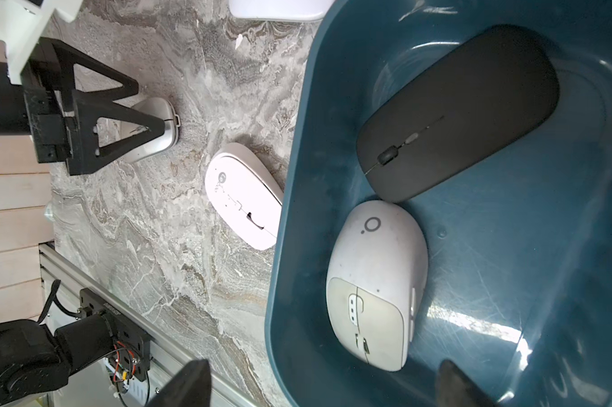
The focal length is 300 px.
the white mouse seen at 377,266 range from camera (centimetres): 18.8
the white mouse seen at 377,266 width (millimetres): 63
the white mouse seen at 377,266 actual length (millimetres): 103
